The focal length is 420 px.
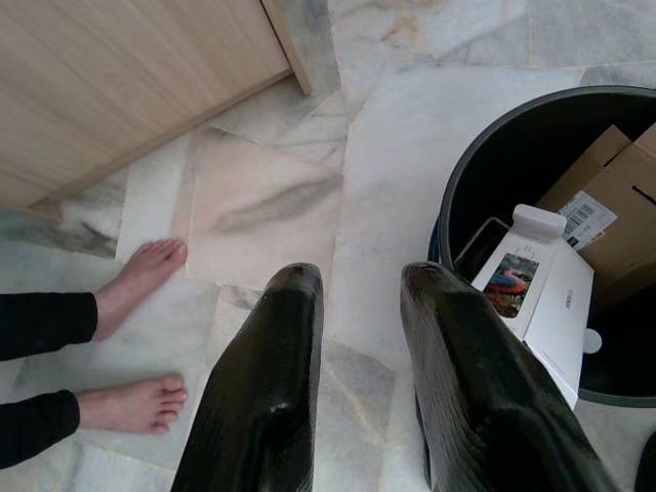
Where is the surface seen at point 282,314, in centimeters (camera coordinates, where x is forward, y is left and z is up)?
(6.9, 0.8, -1.1)

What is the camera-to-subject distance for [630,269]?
477 millimetres

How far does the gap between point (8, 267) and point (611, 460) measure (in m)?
1.125

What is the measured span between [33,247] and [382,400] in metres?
0.771

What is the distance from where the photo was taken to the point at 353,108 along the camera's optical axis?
76.7 centimetres

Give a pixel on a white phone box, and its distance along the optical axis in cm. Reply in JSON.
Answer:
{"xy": [538, 292], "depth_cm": 40.8}

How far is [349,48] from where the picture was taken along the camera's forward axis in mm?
792

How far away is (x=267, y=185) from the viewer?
77.4cm

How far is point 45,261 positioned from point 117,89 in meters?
0.448

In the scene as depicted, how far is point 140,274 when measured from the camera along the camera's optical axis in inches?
29.75

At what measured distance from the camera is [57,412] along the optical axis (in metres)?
0.675

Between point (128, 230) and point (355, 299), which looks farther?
point (128, 230)

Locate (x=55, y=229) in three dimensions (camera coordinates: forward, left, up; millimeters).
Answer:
(860, 571, 37)

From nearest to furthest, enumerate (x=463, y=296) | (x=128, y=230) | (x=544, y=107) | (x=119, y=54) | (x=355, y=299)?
1. (x=463, y=296)
2. (x=544, y=107)
3. (x=119, y=54)
4. (x=355, y=299)
5. (x=128, y=230)

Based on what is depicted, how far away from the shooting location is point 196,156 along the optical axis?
0.817 meters

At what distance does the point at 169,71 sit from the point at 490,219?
1.690 feet

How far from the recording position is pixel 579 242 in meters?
0.502

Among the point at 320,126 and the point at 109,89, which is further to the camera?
the point at 320,126
